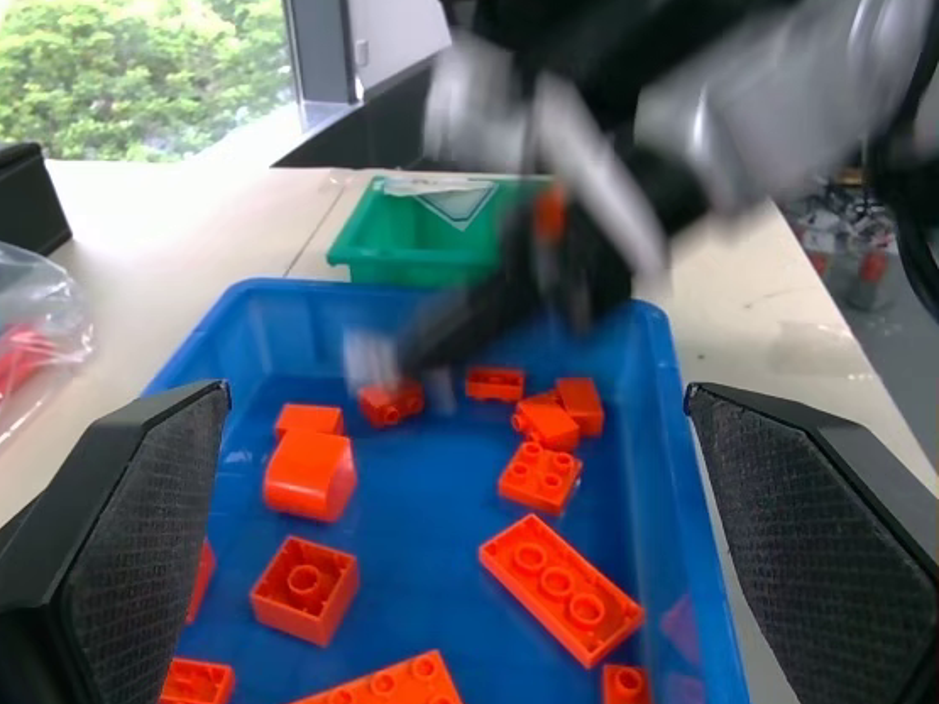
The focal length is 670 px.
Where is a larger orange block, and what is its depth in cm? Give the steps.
Location: (557, 586)
Edges: (506, 529), (618, 642)
Size in pixels = sqrt((618 - 506)^2 + (642 - 529)^2) = 159 px
Real size: about 6.0 cm
Distance = focal length * real size / size in pixels = 670 * 6.0 / 159 = 25.3 cm
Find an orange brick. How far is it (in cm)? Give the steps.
Location: (302, 596)
Edges: (287, 631), (322, 547)
Size in pixels = sqrt((322 - 287)^2 + (631 - 547)^2) = 91 px
Real size: about 3.3 cm
Distance = focal length * real size / size in pixels = 670 * 3.3 / 91 = 24.3 cm
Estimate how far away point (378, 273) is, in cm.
37.2
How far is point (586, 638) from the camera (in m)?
0.232
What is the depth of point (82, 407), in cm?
39.2
